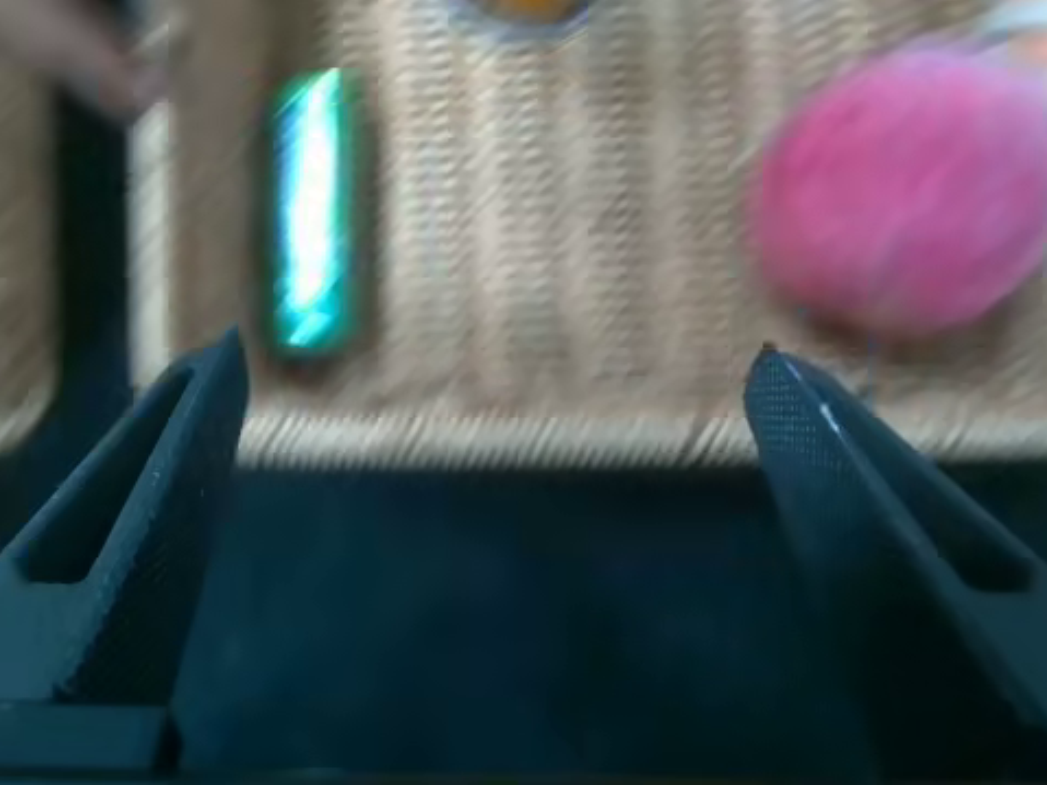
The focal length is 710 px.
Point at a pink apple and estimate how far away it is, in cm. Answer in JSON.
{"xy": [914, 193], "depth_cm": 15.0}
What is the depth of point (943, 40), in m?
0.21
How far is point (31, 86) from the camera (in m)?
0.24
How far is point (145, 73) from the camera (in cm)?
17.3
